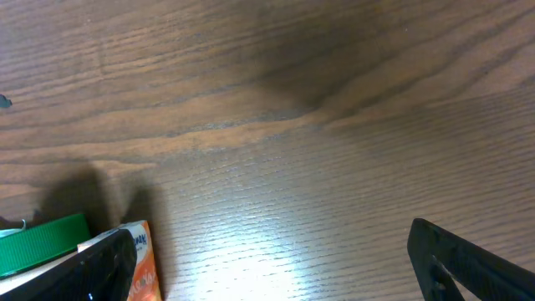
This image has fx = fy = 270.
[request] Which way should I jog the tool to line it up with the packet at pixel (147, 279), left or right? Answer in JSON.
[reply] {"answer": "left"}
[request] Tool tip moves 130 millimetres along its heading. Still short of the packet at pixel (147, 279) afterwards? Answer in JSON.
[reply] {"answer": false}
